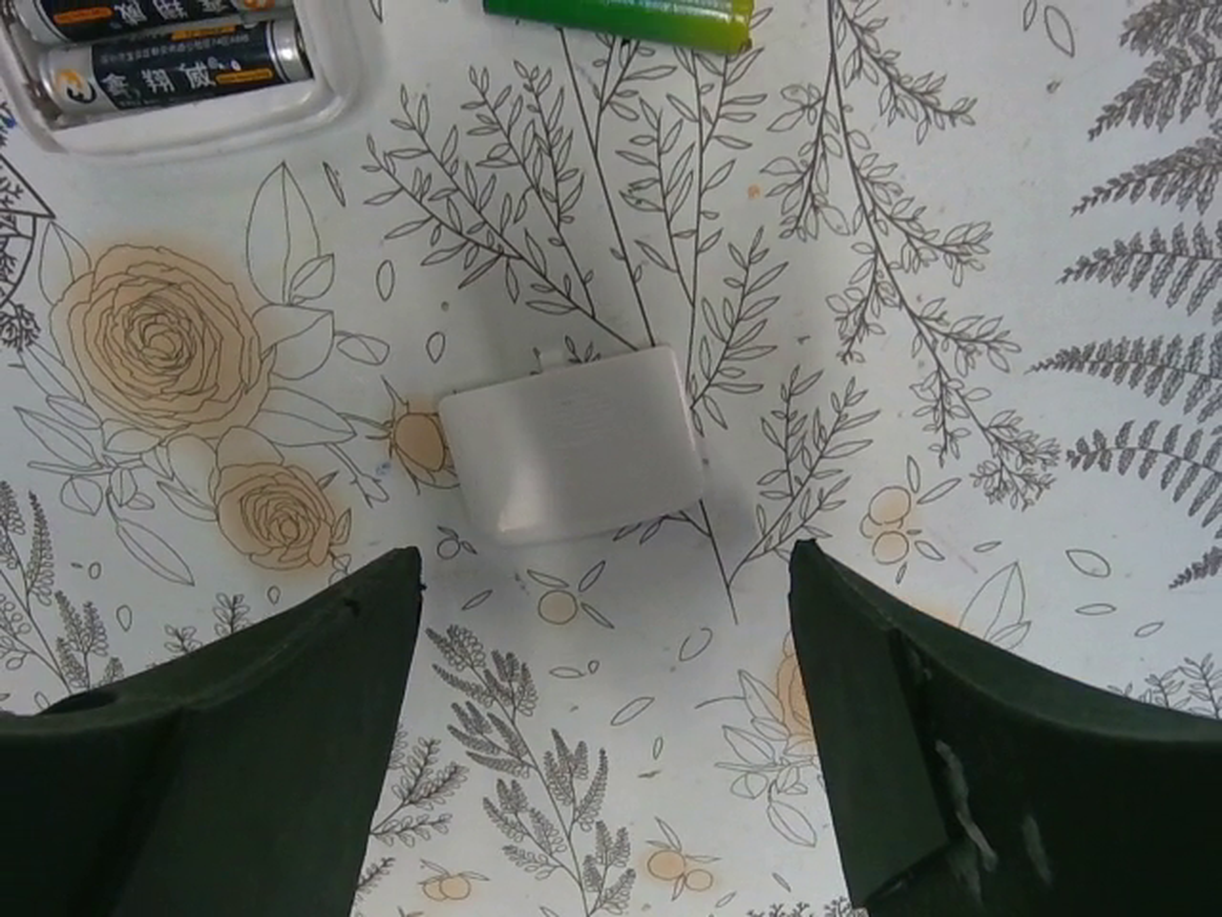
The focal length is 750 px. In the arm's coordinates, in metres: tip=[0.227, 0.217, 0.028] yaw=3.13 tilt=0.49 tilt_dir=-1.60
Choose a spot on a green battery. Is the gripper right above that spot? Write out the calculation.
Green battery: at (711, 33)
Spot straight below the gripper: (604, 529)
Offset right in the picture ≈ 0.017 m
Offset up in the picture ≈ 0.093 m
Picture right, in the arm's axes = (cos(yaw), sin(yaw)) = (cos(3.13), sin(3.13)) = (-1.000, 0.012)
Picture up, in the arm's axes = (-sin(yaw), cos(yaw)) = (-0.012, -1.000)
Move = offset right × picture right + offset up × picture up = 0.017 × (-1.000, 0.012) + 0.093 × (-0.012, -1.000) = (-0.018, -0.093) m
Goal = tip + move = (0.227, 0.217) + (-0.018, -0.093) = (0.209, 0.124) m
Distance to move = √((-0.018)² + (-0.093)²) = 0.095 m
Lined up (within 0.02 m)? 0.095 ≥ 0.02, so no
